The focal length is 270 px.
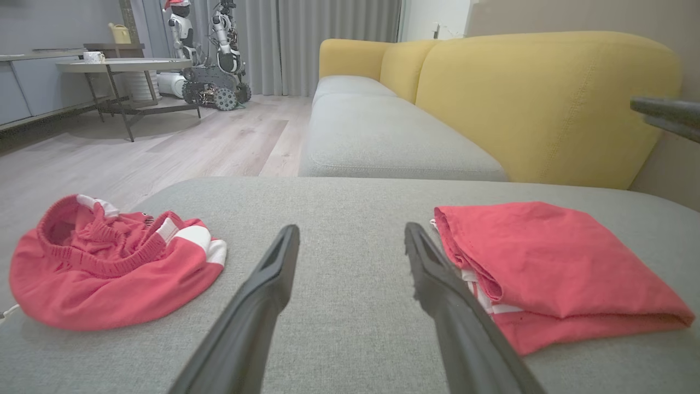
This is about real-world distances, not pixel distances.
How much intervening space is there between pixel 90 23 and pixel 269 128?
1961 millimetres

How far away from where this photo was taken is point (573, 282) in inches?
9.60

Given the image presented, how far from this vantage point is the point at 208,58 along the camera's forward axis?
2636 millimetres

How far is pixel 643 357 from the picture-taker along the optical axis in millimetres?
217

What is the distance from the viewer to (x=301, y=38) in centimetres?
323.2

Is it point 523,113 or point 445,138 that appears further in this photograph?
point 445,138

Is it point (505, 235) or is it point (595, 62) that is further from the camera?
point (595, 62)

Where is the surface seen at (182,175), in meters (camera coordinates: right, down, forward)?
(-0.814, -0.165, 1.290)

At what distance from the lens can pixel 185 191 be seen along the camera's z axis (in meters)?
0.437

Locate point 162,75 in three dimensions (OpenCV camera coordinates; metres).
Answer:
(-2.025, -1.446, 2.824)

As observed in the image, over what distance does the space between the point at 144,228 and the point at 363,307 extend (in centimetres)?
26.7

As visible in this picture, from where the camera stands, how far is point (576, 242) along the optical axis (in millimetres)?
274

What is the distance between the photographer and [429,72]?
140.1cm

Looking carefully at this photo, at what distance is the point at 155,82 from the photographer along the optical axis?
108.89 inches

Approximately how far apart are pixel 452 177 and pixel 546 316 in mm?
501

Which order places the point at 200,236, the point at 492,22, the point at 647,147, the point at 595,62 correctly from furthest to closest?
the point at 492,22, the point at 647,147, the point at 595,62, the point at 200,236

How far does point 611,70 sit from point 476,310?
78.4 cm

